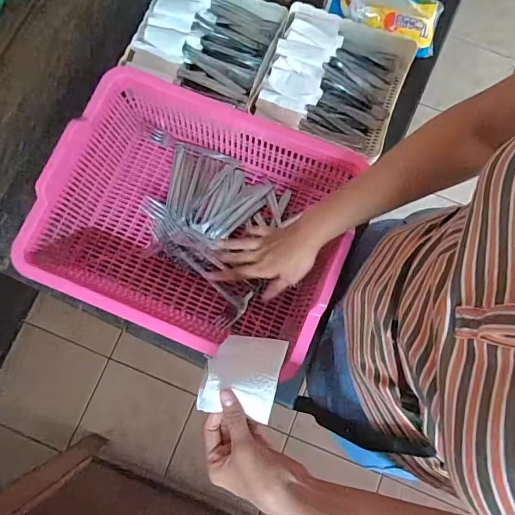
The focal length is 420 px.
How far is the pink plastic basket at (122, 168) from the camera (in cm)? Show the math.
Edges: (44, 165), (338, 278)
Physical size: about 44.1 cm
Size in the image = sqrt((338 - 44)^2 + (278 - 165)^2) = 315 px
Depth = focal length * physical size / size in the image = 420 * 44.1 / 315 = 58.8 cm
